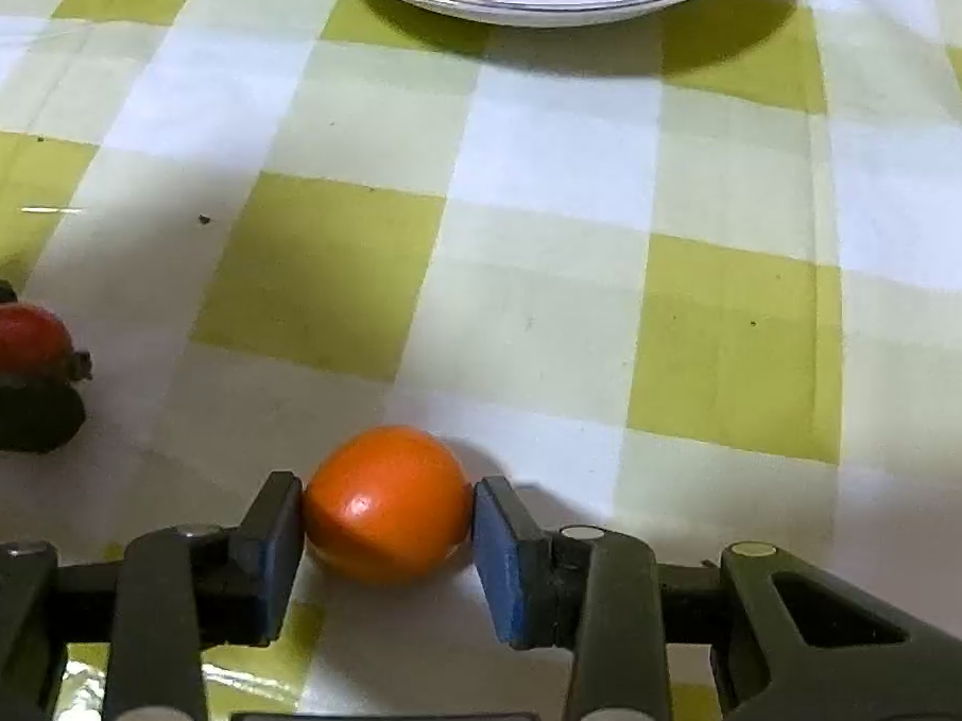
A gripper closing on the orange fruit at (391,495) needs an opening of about 3 centimeters.
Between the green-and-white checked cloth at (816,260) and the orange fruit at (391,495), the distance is 14 centimeters.
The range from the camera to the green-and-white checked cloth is 19 centimeters.
